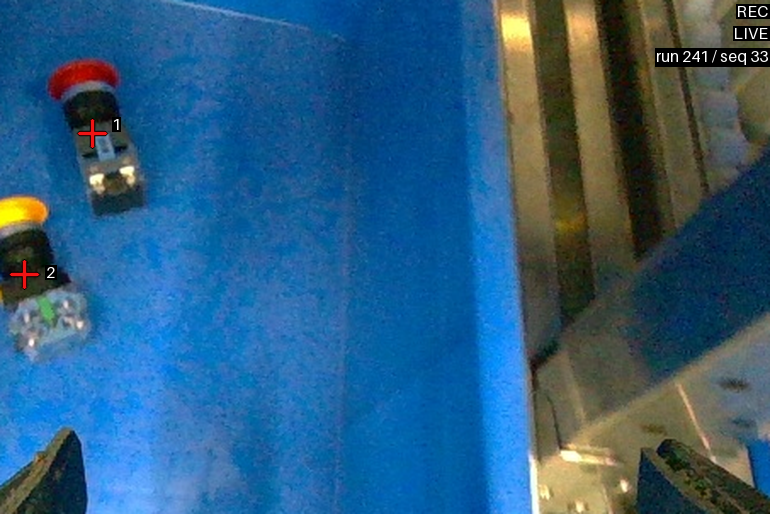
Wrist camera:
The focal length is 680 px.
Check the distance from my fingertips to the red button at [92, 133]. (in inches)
11.9 inches.

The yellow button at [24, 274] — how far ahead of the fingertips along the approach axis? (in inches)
8.5 inches.

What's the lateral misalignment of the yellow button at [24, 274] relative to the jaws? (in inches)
Left: 5.6 inches.

